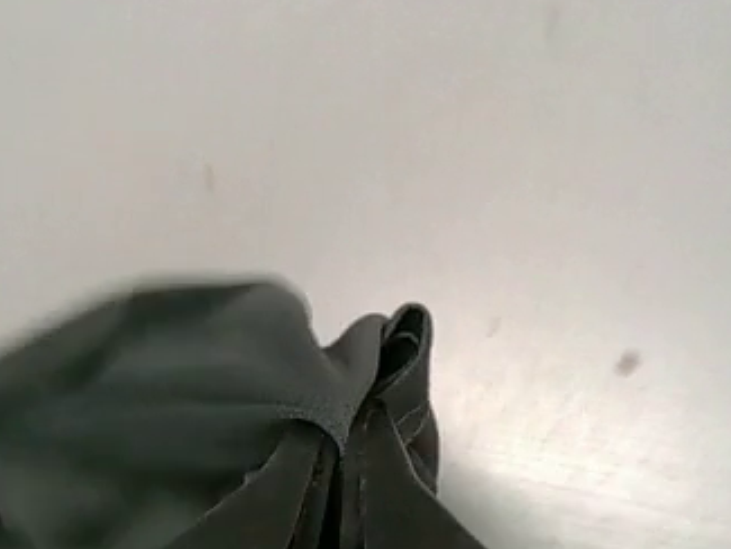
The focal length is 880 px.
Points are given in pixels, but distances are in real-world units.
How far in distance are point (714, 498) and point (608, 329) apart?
0.079 metres

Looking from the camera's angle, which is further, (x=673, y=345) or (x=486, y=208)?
(x=486, y=208)

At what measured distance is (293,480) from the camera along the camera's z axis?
10.4cm

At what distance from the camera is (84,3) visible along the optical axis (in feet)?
1.600

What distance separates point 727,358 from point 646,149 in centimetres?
10.0

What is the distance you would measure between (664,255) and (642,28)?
113mm

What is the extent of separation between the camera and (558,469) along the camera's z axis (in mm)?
350

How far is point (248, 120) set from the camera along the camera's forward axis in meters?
0.439

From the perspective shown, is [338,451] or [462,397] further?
[462,397]

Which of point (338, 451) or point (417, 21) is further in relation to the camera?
point (417, 21)

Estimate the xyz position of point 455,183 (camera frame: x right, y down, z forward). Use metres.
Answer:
(0.041, -0.041, 0.403)

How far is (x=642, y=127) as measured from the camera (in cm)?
39.3

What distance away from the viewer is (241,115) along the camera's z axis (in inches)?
17.35

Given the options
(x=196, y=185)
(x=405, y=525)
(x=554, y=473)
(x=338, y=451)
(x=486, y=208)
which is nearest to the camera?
(x=405, y=525)

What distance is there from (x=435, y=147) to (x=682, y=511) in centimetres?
19.2

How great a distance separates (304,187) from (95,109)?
0.414 feet

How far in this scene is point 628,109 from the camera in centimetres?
39.8

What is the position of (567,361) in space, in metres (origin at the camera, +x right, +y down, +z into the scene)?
(0.084, 0.036, 0.364)

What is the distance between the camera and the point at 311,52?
0.445 metres

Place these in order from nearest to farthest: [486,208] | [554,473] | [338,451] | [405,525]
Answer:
1. [405,525]
2. [338,451]
3. [554,473]
4. [486,208]

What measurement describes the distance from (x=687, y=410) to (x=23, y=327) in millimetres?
305

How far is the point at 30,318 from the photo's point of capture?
427 millimetres

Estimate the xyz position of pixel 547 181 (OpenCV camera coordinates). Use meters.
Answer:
(0.081, -0.041, 0.394)
